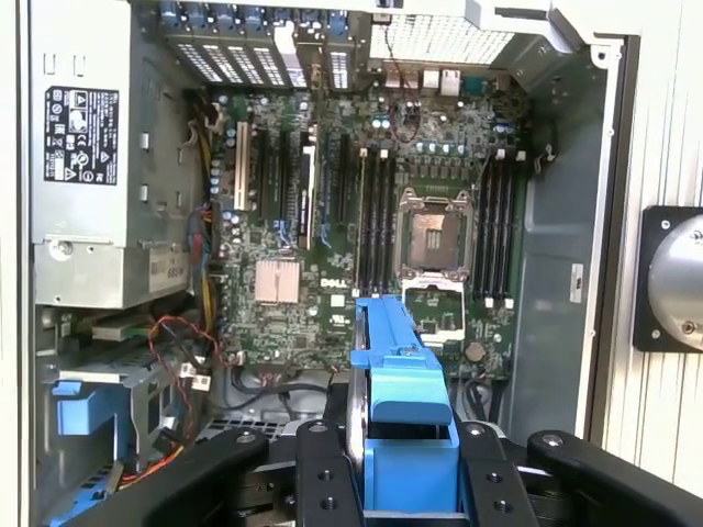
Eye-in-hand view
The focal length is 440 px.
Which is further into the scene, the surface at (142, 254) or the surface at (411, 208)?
the surface at (411, 208)
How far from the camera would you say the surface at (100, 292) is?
30.7 centimetres
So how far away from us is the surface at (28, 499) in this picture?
31.9 centimetres
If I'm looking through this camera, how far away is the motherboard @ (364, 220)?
44.8 centimetres
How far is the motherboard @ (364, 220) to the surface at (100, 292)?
24.7 centimetres
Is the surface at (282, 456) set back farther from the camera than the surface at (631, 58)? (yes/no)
no
